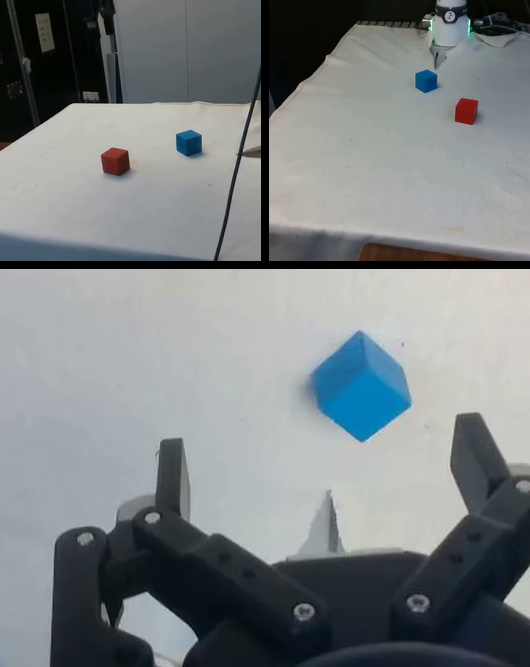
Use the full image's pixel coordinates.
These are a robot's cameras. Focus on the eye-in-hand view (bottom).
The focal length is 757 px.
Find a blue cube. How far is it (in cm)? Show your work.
Pixel: (361, 384)
Opposite edges: (331, 354), (389, 421)
Size in the image = √((389 − 331)² + (421 − 354)²) = 89 px
Physical size ≈ 6.8 cm
Depth = focal length × physical size / size in the image = 757 × 6.8 / 89 = 57.8 cm
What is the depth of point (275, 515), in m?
0.703
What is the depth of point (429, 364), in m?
0.589
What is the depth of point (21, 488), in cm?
67.8
